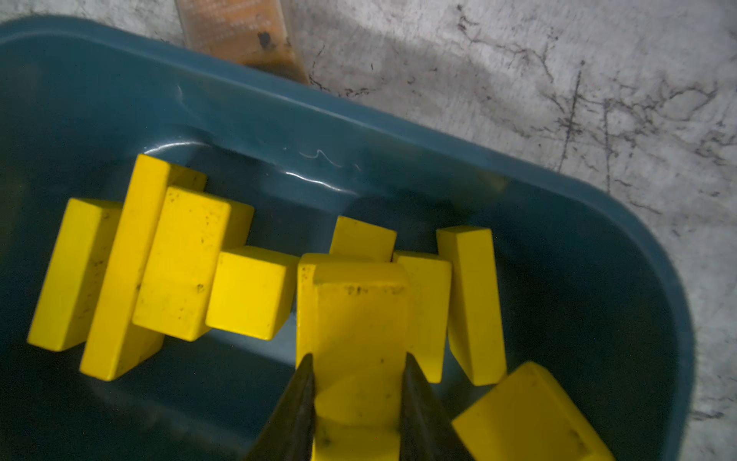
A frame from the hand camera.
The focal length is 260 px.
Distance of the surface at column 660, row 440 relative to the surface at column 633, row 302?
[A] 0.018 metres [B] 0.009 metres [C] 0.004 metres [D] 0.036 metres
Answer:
D
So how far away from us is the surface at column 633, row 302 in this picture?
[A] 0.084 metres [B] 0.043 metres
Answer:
A
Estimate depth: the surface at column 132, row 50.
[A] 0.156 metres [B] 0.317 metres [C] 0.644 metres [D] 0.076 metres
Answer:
D
